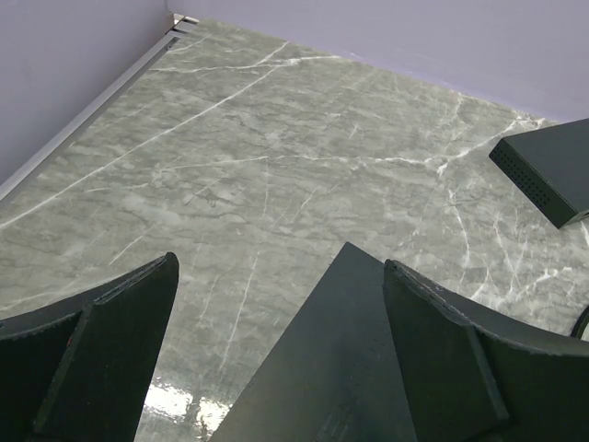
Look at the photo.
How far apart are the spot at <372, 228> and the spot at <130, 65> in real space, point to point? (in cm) Roughly 35.2 cm.
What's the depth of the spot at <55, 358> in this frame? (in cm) The spot at <55, 358> sits about 7.5 cm away.
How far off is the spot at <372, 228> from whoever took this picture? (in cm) The depth is 29.8 cm.
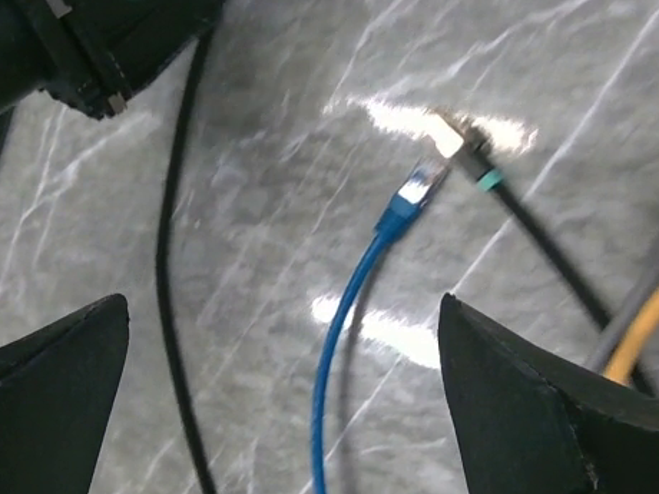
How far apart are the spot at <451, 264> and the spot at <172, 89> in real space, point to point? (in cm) Roughly 19.6 cm.
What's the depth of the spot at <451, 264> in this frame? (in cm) The spot at <451, 264> sits about 25.6 cm away.
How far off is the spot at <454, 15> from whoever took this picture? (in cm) The depth is 25.0 cm.
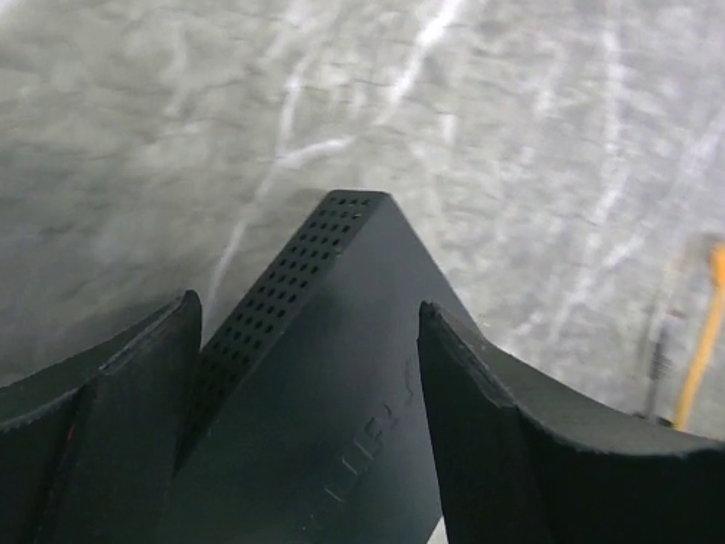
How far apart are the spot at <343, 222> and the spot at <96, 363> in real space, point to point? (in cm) Roughly 8.3 cm.
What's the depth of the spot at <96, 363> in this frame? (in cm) The spot at <96, 363> sits about 9.6 cm away.
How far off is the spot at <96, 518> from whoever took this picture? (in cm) The depth is 8.7 cm.
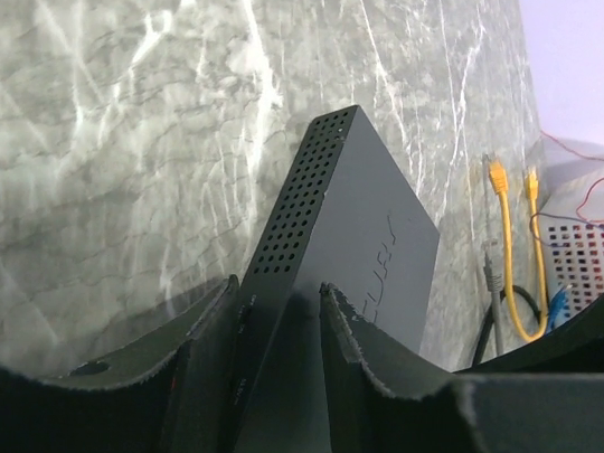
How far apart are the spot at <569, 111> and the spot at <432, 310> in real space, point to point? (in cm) Roughly 56.5 cm.
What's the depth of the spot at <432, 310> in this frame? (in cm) The spot at <432, 310> sits about 29.1 cm away.
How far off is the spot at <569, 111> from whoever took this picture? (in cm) The depth is 68.5 cm.
